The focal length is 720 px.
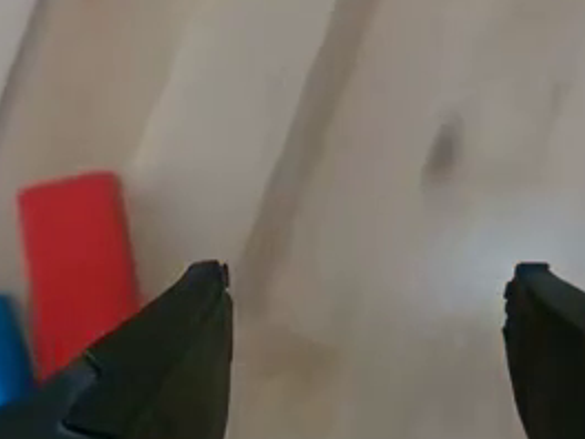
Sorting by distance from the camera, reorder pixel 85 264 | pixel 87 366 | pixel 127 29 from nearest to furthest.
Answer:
pixel 87 366, pixel 85 264, pixel 127 29

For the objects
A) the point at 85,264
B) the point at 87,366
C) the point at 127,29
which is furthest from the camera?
the point at 127,29

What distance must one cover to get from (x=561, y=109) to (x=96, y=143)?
14.8 centimetres

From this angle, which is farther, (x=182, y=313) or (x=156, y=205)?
(x=156, y=205)

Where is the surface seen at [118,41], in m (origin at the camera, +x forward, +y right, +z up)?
(0.235, -0.058, 0.059)

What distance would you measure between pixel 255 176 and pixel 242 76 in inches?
1.30

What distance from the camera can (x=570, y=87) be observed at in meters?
0.221

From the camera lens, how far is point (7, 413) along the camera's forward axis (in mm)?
65

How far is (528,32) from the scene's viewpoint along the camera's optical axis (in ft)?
0.735

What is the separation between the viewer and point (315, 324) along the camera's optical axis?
220 millimetres

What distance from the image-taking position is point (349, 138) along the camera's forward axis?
0.739 feet

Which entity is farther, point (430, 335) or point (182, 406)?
point (430, 335)

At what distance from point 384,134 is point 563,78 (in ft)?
0.194

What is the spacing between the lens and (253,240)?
22.4 centimetres

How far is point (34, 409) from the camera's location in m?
0.065

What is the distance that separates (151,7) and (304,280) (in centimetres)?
10.3

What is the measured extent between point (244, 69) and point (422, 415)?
120 mm

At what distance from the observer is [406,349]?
216 mm

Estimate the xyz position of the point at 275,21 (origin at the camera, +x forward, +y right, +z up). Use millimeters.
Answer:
(232, -5, 65)

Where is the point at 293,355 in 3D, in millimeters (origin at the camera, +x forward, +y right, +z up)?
(219, 0, -41)

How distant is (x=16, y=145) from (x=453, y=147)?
0.461 ft

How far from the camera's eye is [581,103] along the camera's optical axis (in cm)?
22.0

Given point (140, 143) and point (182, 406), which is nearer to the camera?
point (182, 406)
